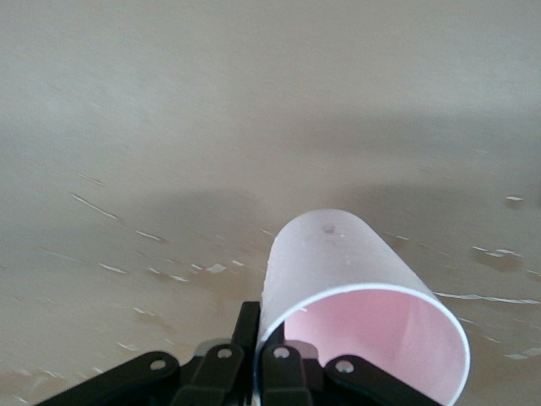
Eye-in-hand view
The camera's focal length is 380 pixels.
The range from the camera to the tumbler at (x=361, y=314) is 19.0 cm.
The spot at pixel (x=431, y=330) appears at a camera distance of 14.8 cm.
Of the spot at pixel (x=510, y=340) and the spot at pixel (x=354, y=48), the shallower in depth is the spot at pixel (x=354, y=48).
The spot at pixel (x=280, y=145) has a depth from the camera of 30.5 cm.
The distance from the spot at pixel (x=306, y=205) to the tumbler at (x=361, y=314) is 13.8 cm.
